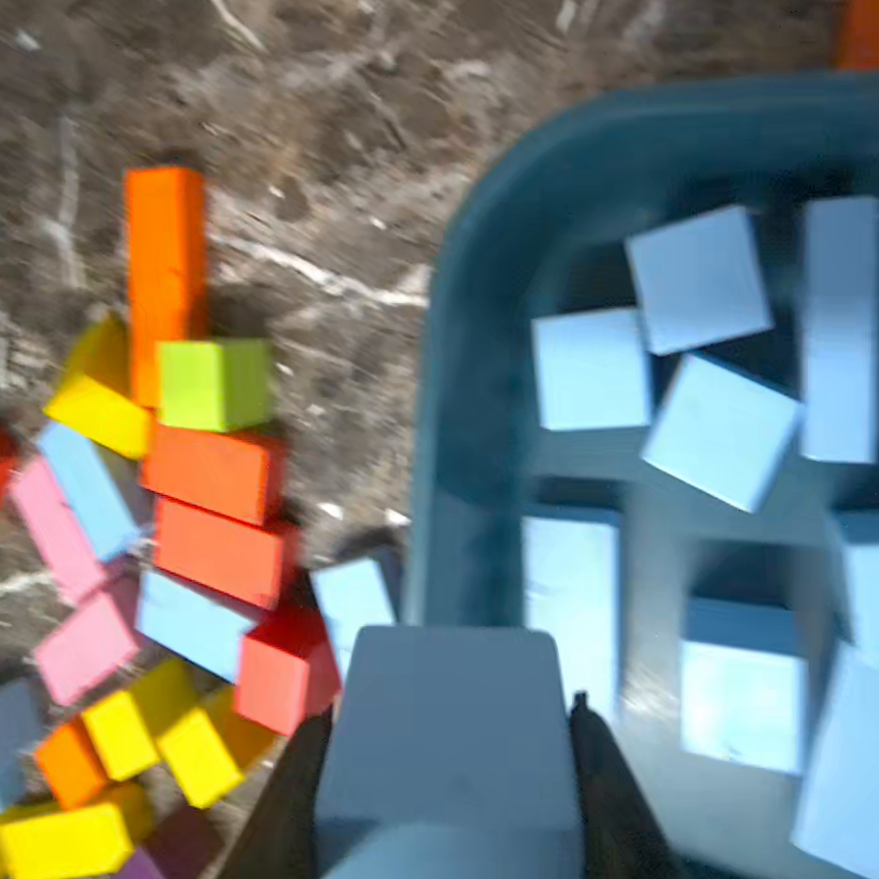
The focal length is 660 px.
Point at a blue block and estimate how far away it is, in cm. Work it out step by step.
Pixel: (724, 421)
Opposite edges: (696, 487), (747, 376)
Apparent span = sqrt((747 - 696)**2 + (487 - 376)**2) = 122 px
True span ~ 3.0 cm
Depth = focal length * true span / apparent span = 660 * 3.0 / 122 = 16.2 cm
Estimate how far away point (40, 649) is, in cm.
30.8
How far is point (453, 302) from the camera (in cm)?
16.6
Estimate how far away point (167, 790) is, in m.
0.306
